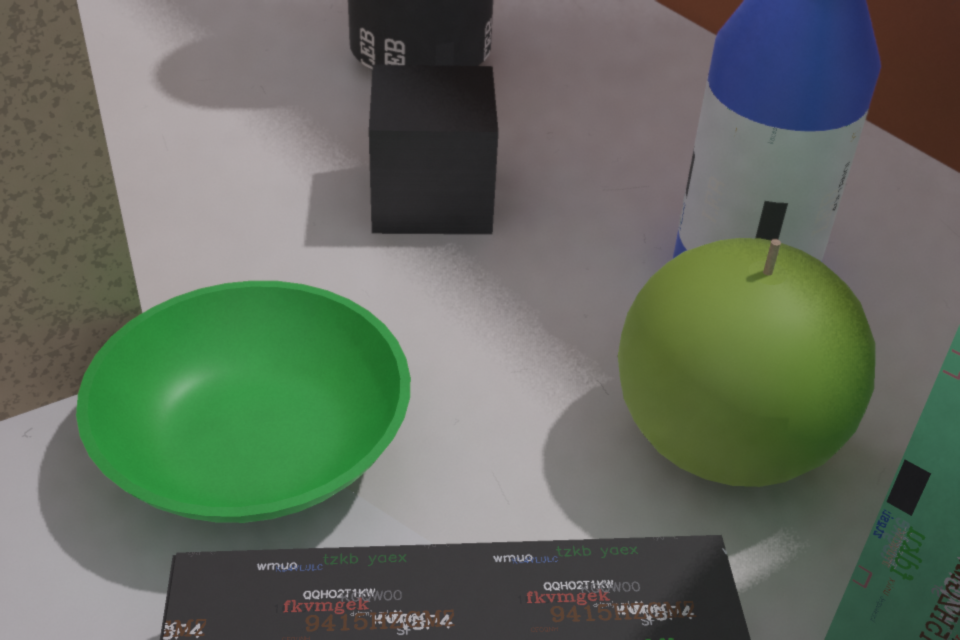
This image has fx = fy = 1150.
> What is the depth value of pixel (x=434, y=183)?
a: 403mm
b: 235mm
a
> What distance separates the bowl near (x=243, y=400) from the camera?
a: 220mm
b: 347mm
b
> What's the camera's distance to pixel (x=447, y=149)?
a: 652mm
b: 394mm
b
